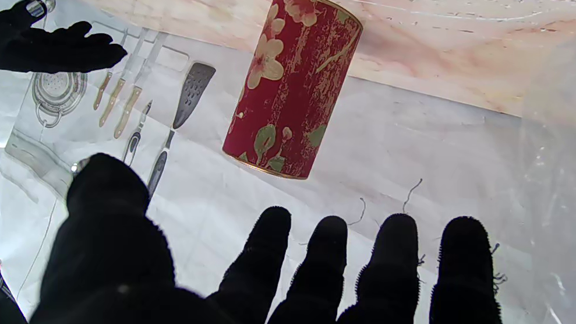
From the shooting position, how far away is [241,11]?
414 millimetres

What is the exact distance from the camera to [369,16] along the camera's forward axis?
293 mm

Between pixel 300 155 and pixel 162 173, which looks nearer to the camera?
pixel 300 155

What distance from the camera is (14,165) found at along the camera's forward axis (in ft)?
3.483

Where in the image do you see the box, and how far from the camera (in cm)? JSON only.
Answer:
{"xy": [291, 85], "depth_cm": 29.9}

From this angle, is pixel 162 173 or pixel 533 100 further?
pixel 162 173

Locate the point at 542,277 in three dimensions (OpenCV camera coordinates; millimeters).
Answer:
(329, 149, 408)

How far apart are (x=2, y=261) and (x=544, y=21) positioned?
4.620 feet

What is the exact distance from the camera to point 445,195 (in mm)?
481

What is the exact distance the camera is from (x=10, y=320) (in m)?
2.592

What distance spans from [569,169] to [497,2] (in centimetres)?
34.6

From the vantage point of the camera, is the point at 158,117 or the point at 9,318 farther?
the point at 9,318

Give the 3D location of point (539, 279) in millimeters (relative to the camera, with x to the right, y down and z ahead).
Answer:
(325, 152, 409)

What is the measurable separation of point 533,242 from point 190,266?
1.979 feet

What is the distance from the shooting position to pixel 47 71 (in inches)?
15.79

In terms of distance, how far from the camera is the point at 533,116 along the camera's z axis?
424mm

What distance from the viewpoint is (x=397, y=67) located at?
431 mm

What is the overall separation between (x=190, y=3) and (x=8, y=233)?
3.439 feet
